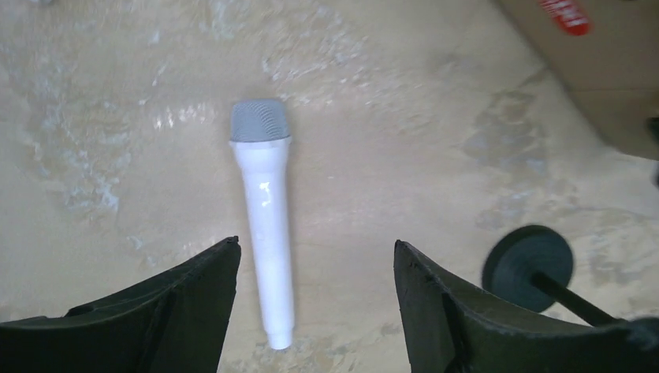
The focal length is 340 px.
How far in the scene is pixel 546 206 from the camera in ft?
1.208

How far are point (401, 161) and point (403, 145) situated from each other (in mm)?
15

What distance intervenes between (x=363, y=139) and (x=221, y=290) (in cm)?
22.2

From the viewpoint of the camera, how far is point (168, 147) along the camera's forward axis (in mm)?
289

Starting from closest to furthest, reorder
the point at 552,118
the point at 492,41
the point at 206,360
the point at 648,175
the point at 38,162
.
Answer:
the point at 206,360, the point at 38,162, the point at 492,41, the point at 552,118, the point at 648,175

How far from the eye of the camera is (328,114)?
30.5cm

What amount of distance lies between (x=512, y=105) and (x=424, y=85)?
0.097 metres

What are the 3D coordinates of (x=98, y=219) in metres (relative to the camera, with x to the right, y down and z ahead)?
(-0.200, 0.029, 0.294)

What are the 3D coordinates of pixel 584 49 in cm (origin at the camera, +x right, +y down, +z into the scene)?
(20.2, -10.9, 26.3)

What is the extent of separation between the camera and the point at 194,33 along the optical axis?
0.892 feet

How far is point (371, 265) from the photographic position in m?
0.349

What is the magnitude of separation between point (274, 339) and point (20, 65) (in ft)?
0.995

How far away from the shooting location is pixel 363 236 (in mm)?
340

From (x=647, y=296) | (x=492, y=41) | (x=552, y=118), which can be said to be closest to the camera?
(x=492, y=41)

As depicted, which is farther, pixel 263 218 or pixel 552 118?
pixel 552 118

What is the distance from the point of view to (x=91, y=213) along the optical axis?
11.50 inches

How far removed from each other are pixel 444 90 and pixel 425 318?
268 mm

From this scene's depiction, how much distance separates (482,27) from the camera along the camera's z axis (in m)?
0.308

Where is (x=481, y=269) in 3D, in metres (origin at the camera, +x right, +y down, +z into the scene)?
(0.170, 0.093, 0.374)

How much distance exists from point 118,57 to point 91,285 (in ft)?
0.662

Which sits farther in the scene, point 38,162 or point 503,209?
point 503,209

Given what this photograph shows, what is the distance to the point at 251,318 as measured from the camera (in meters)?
0.341

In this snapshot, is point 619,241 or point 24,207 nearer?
point 24,207
